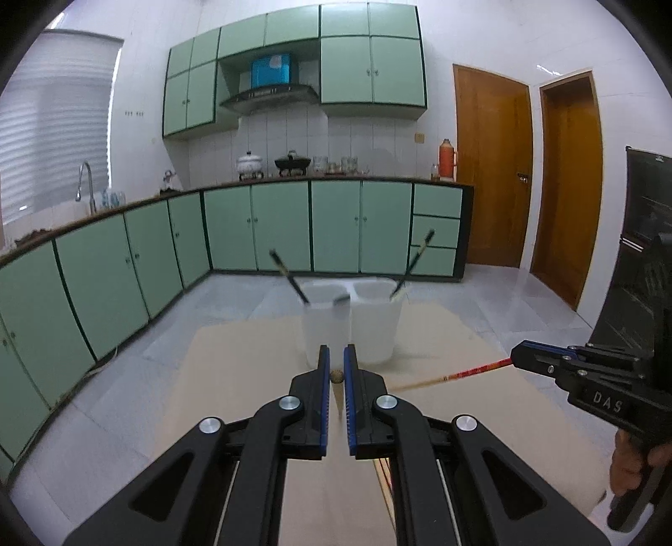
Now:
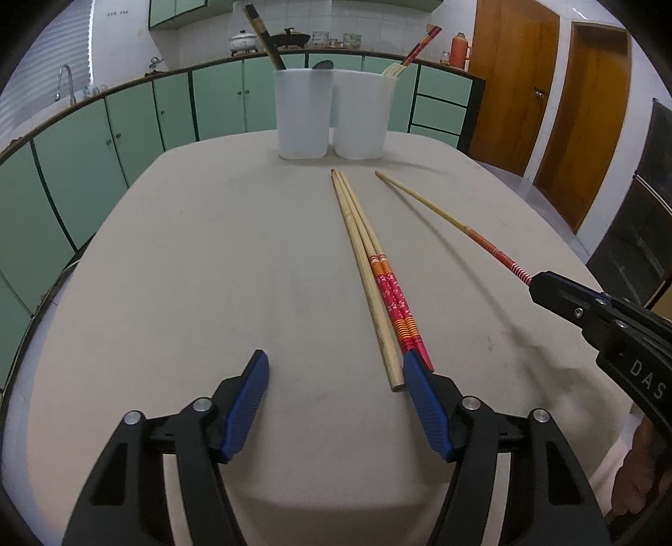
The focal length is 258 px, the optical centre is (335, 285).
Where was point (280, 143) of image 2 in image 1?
[307, 350]
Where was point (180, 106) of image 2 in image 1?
[193, 229]
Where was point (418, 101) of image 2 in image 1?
[415, 221]
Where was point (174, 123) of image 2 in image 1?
[188, 246]
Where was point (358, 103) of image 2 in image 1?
[372, 323]
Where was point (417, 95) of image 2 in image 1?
[413, 215]
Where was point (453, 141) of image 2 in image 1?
[450, 256]
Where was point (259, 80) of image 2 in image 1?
[266, 207]
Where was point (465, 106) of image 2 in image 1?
[458, 218]
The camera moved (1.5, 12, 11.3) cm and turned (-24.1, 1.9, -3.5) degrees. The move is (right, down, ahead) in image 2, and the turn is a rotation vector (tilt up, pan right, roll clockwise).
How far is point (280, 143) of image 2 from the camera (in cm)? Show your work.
Match in image 1: (307, 350)
Lens distortion: too large to triangulate
Depth ≈ 29.4 cm
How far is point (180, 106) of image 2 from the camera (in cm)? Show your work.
Match in image 1: (193, 229)
Lens distortion: too large to triangulate
Depth ≈ 131.3 cm
